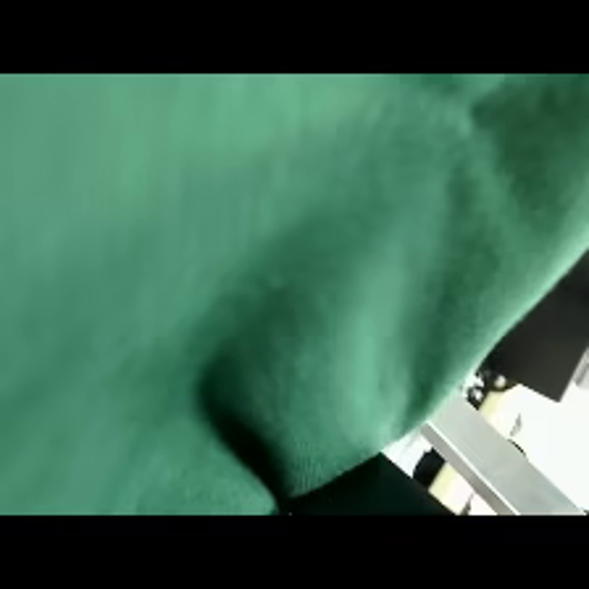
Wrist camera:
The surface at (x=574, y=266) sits 46.2 centimeters from the camera.
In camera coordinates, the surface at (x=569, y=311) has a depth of 45.8 centimeters.
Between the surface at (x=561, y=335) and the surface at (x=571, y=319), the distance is 1.6 centimeters.
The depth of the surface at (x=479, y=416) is 37.9 centimeters.
